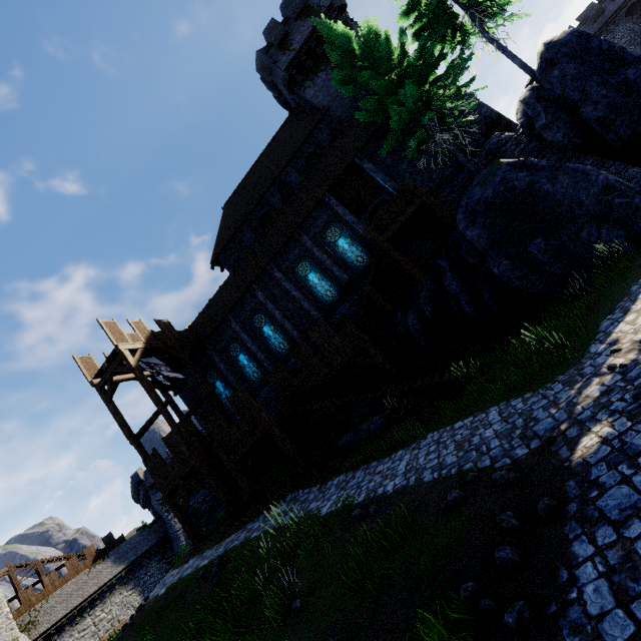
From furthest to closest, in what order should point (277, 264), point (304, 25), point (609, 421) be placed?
point (304, 25), point (277, 264), point (609, 421)

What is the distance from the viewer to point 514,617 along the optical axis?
3.35m

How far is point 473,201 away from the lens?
14.0 m

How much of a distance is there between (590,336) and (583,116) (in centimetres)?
1239

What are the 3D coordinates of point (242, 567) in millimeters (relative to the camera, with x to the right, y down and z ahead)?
(-2418, 7691, 9984)

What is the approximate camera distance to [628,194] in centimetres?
1178

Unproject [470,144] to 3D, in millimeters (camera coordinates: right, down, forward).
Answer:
(8512, -9992, 18219)

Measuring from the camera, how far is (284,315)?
22312 mm

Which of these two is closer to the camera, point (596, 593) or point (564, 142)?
point (596, 593)

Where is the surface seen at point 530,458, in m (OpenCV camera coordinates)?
(3.75, 2.46, 5.73)

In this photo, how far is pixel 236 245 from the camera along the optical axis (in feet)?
90.2

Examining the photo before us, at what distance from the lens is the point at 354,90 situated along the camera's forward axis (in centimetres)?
1748

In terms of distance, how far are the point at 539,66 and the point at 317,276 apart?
1509cm

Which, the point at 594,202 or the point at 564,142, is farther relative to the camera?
the point at 564,142

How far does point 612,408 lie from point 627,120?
16.4m

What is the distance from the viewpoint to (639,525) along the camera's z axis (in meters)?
3.21

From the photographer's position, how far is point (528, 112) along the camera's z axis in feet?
51.1

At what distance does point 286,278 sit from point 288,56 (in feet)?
59.8

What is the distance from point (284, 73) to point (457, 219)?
2020cm

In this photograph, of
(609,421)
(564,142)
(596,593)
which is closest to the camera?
(596,593)

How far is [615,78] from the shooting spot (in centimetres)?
1414

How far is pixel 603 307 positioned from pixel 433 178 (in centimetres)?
1262

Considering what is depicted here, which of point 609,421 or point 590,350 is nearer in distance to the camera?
point 609,421
